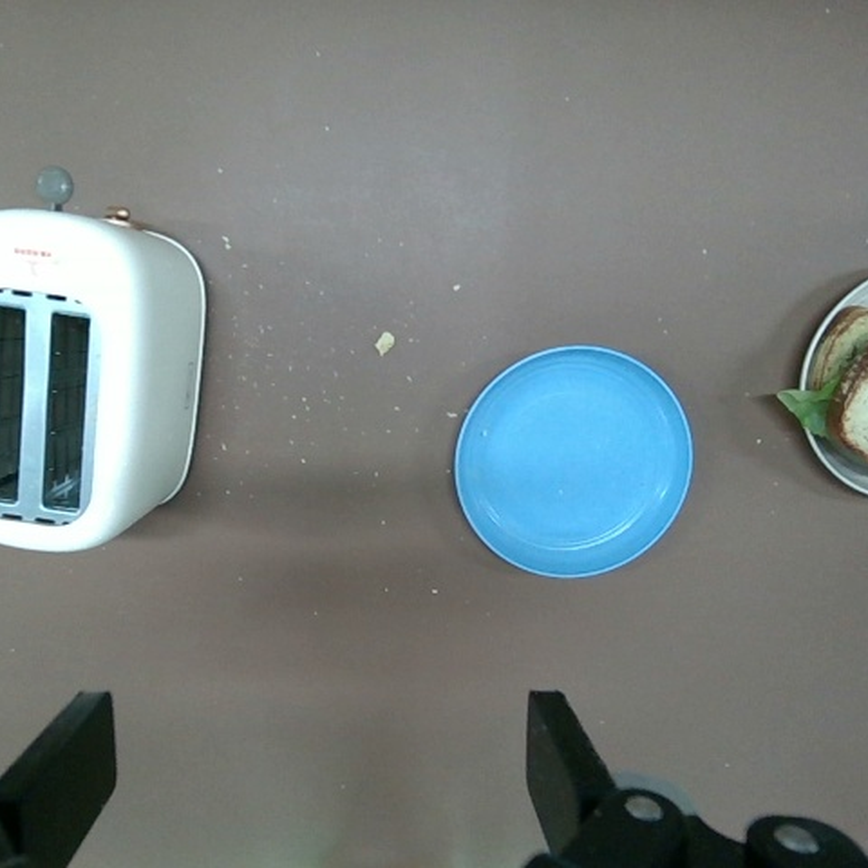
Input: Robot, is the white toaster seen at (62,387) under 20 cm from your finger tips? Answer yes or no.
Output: No.
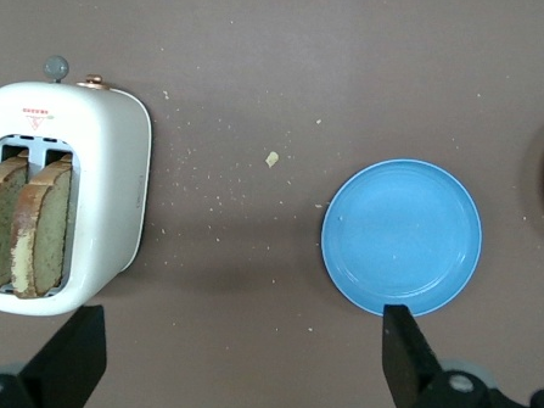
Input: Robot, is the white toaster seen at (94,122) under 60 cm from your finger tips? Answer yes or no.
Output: Yes.
